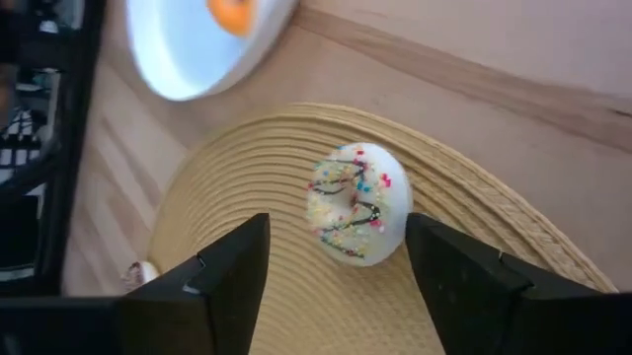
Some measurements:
* **less depth (point (399, 308) vs point (52, 130)):** point (399, 308)
* **less depth (point (175, 35) vs point (518, 179)):** point (518, 179)
* **less depth (point (354, 135) vs point (457, 324)):** point (457, 324)
* **sensor-to-point (138, 54) distance (centimetres):** 25.2
* **straight-line distance point (399, 308) to point (518, 179) (centimetres):** 6.8
* **point (138, 54) ↔ point (175, 35) distance (centimetres):** 3.3
